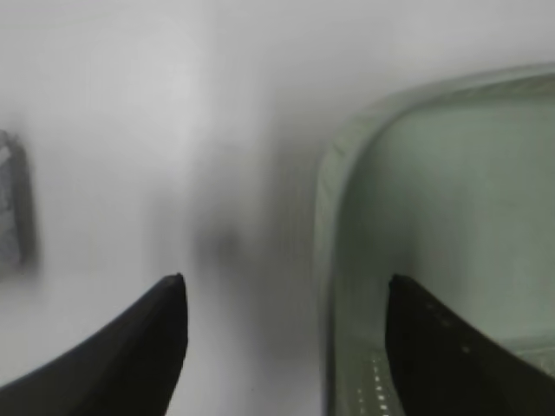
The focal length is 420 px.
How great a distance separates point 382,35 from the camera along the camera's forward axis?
0.185 metres

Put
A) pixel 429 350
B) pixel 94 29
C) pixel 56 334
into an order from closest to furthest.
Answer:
pixel 429 350 → pixel 94 29 → pixel 56 334

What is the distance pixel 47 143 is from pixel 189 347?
4.50 inches

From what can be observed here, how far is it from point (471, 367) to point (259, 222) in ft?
0.433

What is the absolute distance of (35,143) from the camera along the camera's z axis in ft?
0.604

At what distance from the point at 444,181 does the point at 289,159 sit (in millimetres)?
71

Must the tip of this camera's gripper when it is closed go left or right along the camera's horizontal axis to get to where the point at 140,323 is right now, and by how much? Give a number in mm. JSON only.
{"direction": "left", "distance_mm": 32}

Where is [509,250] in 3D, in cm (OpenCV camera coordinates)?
(10.8, 2.6, 20.1)

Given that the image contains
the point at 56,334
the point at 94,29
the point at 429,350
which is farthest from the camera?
the point at 56,334

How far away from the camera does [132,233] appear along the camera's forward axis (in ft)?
0.642

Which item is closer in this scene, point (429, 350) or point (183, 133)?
point (429, 350)

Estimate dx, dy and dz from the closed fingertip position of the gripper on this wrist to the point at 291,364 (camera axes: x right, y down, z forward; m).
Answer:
(0.004, 0.052, 0.095)

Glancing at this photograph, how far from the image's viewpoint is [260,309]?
20.8cm

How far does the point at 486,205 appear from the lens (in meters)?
0.196

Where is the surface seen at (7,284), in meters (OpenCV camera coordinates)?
(-0.125, 0.041, 0.197)

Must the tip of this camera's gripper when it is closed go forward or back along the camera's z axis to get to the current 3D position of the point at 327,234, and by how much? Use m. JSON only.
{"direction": "forward", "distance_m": 0.079}

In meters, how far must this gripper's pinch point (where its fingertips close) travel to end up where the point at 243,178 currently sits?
0.086

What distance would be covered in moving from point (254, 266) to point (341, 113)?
8.2 cm

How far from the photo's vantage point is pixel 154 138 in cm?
18.7

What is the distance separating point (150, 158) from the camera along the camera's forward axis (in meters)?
0.189

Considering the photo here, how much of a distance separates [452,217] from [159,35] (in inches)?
5.95

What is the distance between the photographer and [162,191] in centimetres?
19.2

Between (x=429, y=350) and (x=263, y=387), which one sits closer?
(x=429, y=350)

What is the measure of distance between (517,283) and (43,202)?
222mm

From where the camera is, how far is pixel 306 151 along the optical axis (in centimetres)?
19.3

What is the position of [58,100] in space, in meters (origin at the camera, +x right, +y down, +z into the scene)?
(-0.093, -0.040, 0.181)
